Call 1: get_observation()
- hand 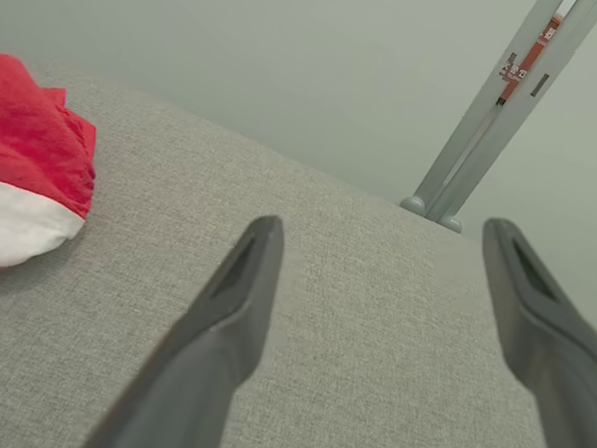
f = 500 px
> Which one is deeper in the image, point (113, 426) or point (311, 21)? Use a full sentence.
Of the pair point (311, 21) and point (113, 426), the one farther out is point (311, 21).
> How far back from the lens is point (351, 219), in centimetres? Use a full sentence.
Point (351, 219) appears at a camera distance of 40.1 cm.
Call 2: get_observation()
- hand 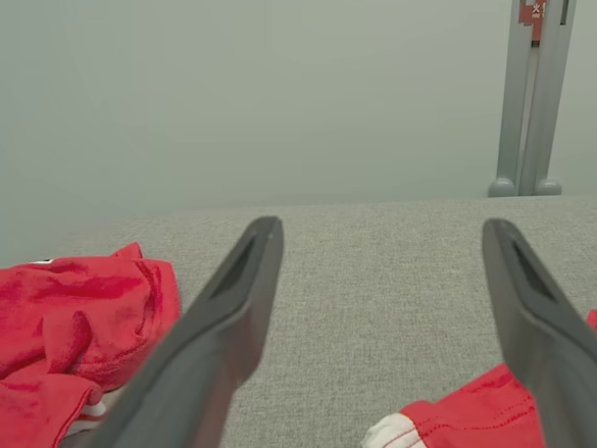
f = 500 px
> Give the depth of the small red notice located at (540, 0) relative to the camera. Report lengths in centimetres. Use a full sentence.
The small red notice located at (540, 0) has a depth from the camera of 58.5 cm.
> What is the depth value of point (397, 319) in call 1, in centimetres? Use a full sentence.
The z-distance from the camera to point (397, 319) in call 1 is 32.2 cm.
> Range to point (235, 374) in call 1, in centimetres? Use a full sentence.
The range from the camera to point (235, 374) in call 1 is 8.3 cm.
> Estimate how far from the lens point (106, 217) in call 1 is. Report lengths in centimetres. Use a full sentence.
From the lens, point (106, 217) in call 1 is about 29.9 cm away.
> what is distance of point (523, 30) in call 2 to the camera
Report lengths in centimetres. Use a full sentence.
The distance between the lens and point (523, 30) in call 2 is 60.6 cm.
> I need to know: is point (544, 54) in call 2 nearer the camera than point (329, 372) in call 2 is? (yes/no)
No
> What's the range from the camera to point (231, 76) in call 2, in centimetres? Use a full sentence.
The image puts point (231, 76) in call 2 at a depth of 68.4 cm.
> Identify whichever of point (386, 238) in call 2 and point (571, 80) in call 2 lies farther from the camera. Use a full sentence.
Between point (386, 238) in call 2 and point (571, 80) in call 2, the greater distance from the camera belongs to point (571, 80) in call 2.
